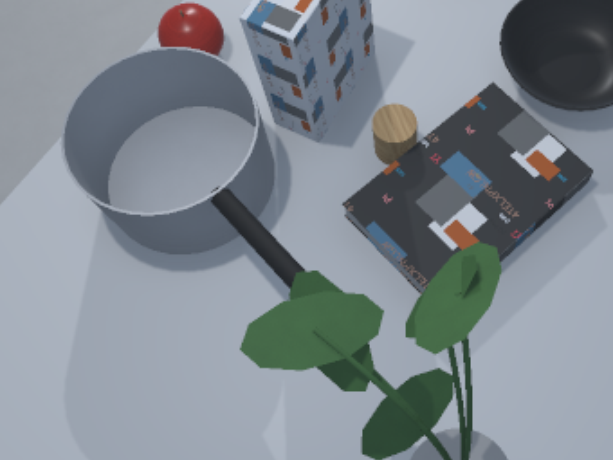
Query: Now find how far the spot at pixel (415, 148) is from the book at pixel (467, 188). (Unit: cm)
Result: 7.8
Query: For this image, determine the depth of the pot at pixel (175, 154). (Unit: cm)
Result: 92.4
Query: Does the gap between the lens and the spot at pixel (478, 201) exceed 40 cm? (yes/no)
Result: yes
